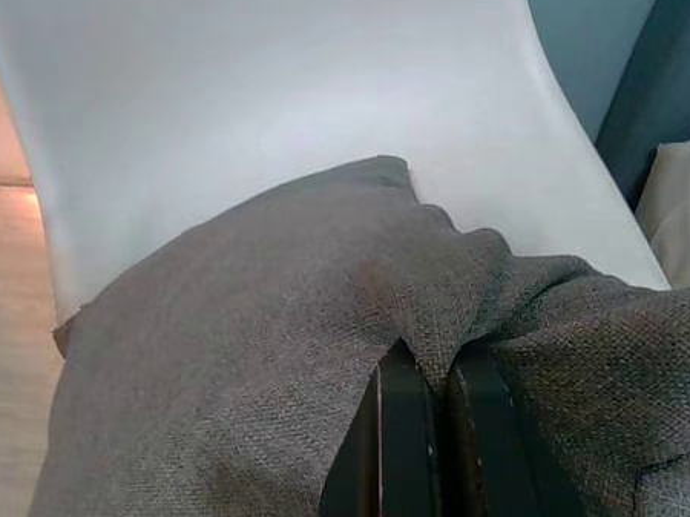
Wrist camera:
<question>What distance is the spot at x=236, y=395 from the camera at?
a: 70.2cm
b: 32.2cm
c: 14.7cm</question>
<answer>c</answer>
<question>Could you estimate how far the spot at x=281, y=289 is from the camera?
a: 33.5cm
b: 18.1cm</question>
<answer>b</answer>
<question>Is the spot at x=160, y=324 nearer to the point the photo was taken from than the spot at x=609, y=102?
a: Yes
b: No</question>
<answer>a</answer>
